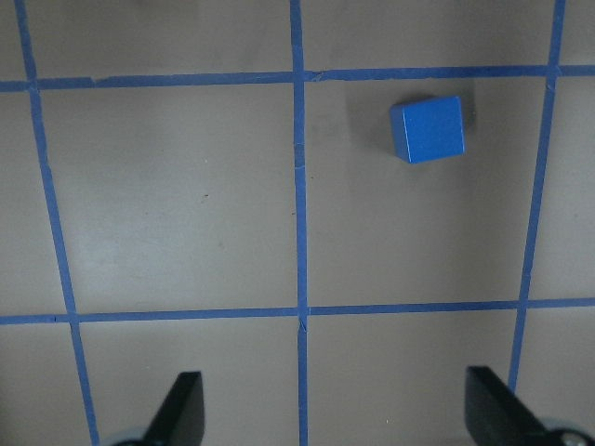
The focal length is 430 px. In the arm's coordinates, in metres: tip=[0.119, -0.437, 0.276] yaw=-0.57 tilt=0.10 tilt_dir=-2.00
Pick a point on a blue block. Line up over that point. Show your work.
Blue block: pixel (429, 125)
Where the gripper would land: (307, 222)
Error right in the picture ≈ 0.103 m
Error up in the picture ≈ 0.092 m
Picture right, in the arm's axes = (cos(yaw), sin(yaw)) = (cos(-0.57), sin(-0.57)) = (0.842, -0.540)
Picture up, in the arm's axes = (-sin(yaw), cos(yaw)) = (0.540, 0.842)
Move = error right × picture right + error up × picture up = 0.103 × (0.842, -0.540) + 0.092 × (0.540, 0.842) = (0.136, 0.022) m
New position = tip + move = (0.119, -0.437) + (0.136, 0.022) = (0.255, -0.415) m
Distance to move = √(0.136² + 0.022²) = 0.138 m
Lined up already (within 0.02 m)? 0.138 ≥ 0.02, so no
